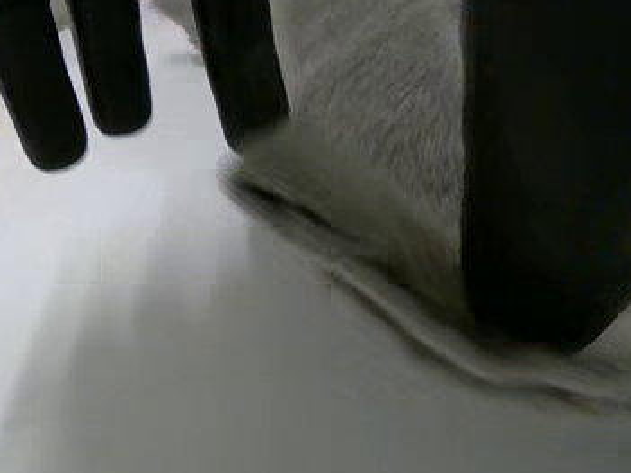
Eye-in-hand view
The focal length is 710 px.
Input: depth of the surface at (26, 272)
Round it.
Output: 29 cm
Input: What depth would a depth sensor at the camera report for the surface at (65, 421)? Round it.
Output: 22 cm
Input: From where this photo was taken, how far away is the surface at (101, 290)? Round it.
Output: 27 cm
Input: How far is the surface at (101, 290) away from the surface at (13, 353)? Round it.
Output: 4 cm
